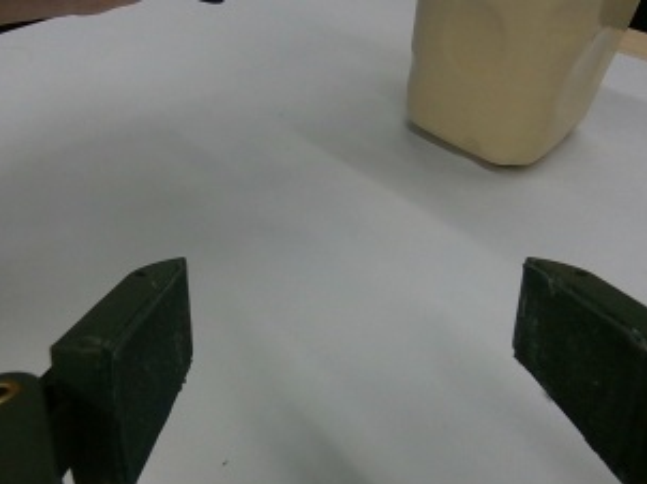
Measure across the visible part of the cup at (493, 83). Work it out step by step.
Physical size ≈ 9.6 cm
Edge pixels: (408, 83), (600, 83)
Size in the image = 600 - 408 = 192 px
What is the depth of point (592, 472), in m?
0.14
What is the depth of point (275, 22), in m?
0.39
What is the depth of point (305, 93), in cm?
30.4
